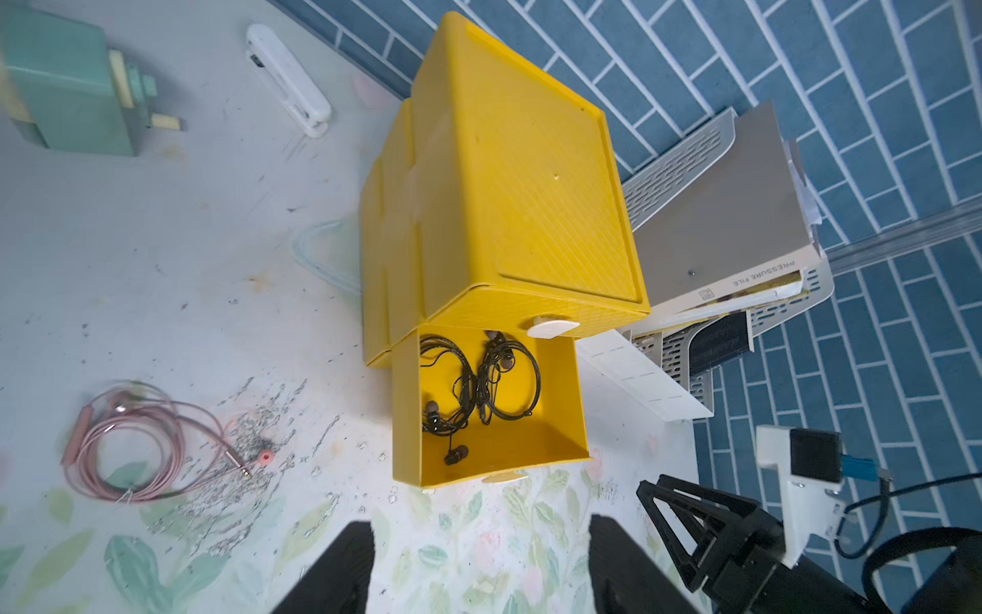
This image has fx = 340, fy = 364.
Along the approach axis, how far is the pinkish-copper earphone coil located at (127, 440) ahead of the jaws?
A: 18.6 cm
B: 13.3 cm
B

how much left or right till im lined up with the pinkish-copper earphone coil located at (127, 440)
A: left by 26.5 cm
B: right by 26.5 cm
A

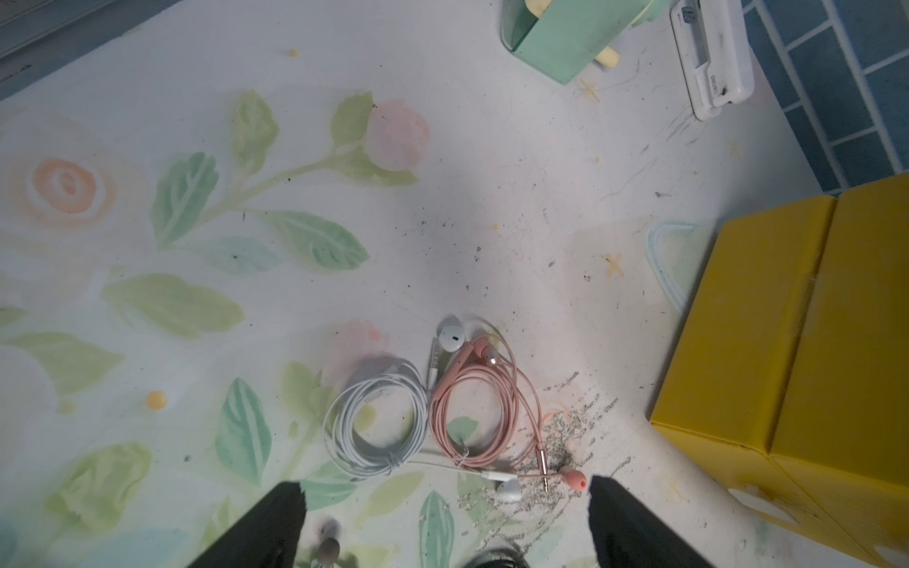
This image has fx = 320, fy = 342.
Along the approach axis, how far is the pink coil located at (485, 378) ahead of the jaws?
A: 32.5 cm
B: 18.5 cm
C: 10.6 cm
C

how much left or right till im lined up with the white coil located at (343, 432)
A: right by 5.5 cm
B: left by 5.5 cm
B

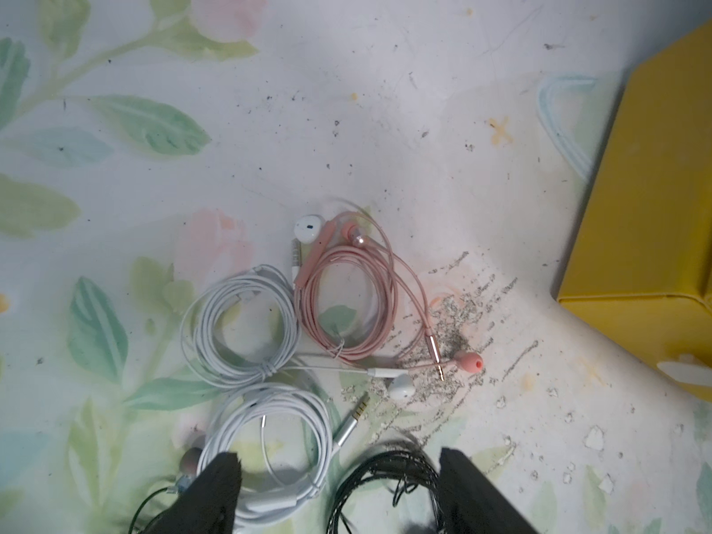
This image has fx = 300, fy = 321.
Along the approach axis, how far is the black coil located at (387, 482) ahead of the jaws?
A: 3.3 cm
B: 4.9 cm
C: 7.2 cm
B

how much left or right till im lined up with the black coil located at (387, 482)
A: right by 3.0 cm
B: left by 3.0 cm
A

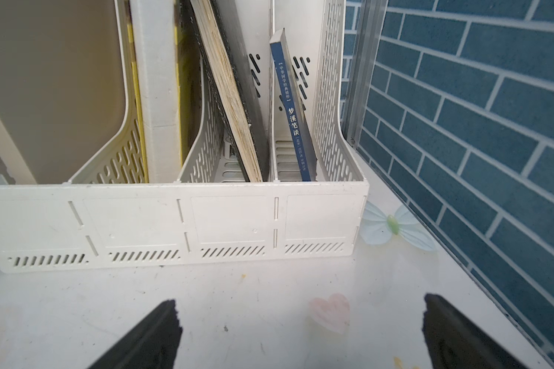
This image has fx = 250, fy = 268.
Along the approach axis, how far is the white file rack located at (166, 219) ahead of the jaws?
A: 11.1 cm
B: 5.3 cm
A

how much left or right till im lined up with the white file rack located at (166, 219)
A: right by 11.2 cm
B: left by 11.2 cm
B

